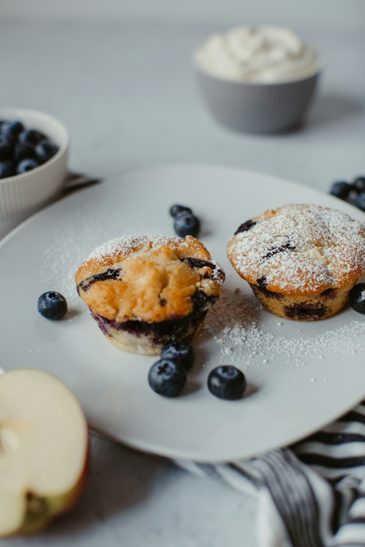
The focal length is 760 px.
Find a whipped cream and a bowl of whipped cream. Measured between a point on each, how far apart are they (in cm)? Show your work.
Whipped cream: at (257, 55), depth ~ 53.5 cm
Bowl of whipped cream: at (257, 77), depth ~ 53.3 cm
Difference across the image ~ 1.6 cm
Depth difference = 53.5 - 53.3 = 0.2 cm
Straight-line distance = sqrt(difference across the image**2 + depth difference**2) = sqrt(1.6**2 + 0.2**2) = 1.6 cm
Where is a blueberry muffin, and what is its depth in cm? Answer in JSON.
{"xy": [150, 290], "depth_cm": 36.4}
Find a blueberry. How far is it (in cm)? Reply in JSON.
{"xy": [226, 382], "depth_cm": 35.1}
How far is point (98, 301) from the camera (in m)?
0.367
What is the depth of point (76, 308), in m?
0.397
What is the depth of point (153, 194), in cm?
47.4
